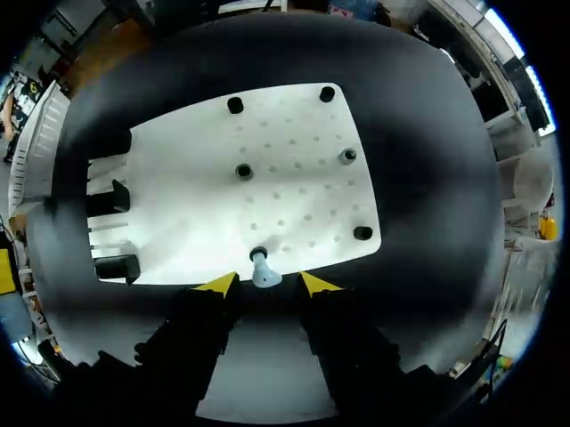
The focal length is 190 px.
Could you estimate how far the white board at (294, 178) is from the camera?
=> About 14.1 centimeters.
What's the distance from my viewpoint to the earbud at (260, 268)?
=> About 11.1 centimeters.
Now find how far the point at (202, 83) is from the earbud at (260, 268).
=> About 18.4 centimeters.
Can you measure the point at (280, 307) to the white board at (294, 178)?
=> About 10.5 centimeters.
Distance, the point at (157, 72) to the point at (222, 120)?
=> About 14.3 centimeters.
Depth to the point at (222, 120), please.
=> About 14.4 centimeters.
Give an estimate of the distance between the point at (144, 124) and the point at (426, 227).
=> About 30.4 centimeters.
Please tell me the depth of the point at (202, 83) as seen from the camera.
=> About 15.4 centimeters.
